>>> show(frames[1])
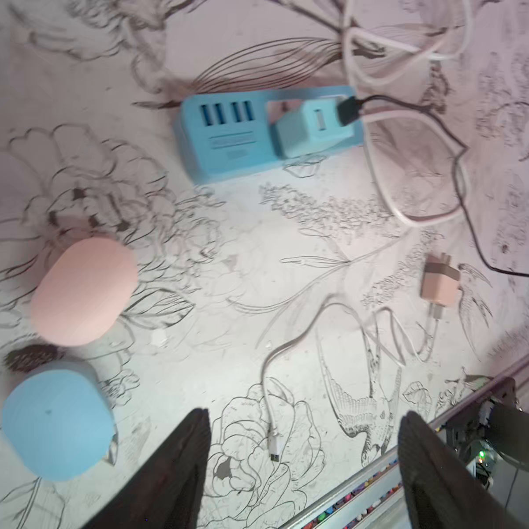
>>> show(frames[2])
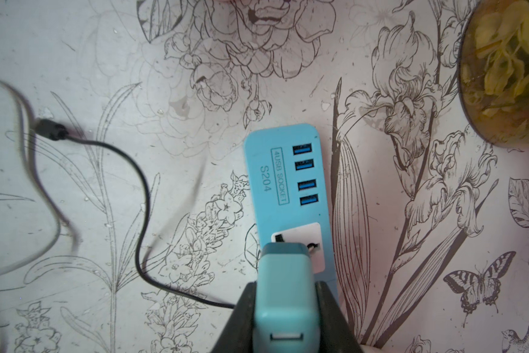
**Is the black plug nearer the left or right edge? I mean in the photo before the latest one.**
Right.

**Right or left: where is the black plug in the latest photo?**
Left.

